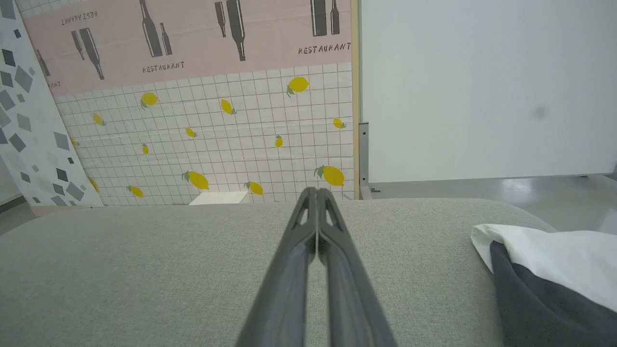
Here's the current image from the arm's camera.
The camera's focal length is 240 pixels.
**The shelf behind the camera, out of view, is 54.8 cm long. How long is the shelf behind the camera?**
54.8 cm

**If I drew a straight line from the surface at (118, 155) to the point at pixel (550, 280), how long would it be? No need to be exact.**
139cm

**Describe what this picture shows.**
A robot gripper points out over a grey tabletop with a white and dark cloth on the right, in front of a backdrop printed with lemons and bottles and a plain white panel.

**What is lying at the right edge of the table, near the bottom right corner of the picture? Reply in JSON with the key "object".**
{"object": "white and dark cloth"}

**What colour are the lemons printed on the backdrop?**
Yellow

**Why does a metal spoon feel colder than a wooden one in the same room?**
Metal conducts heat away from your hand faster than wood does.

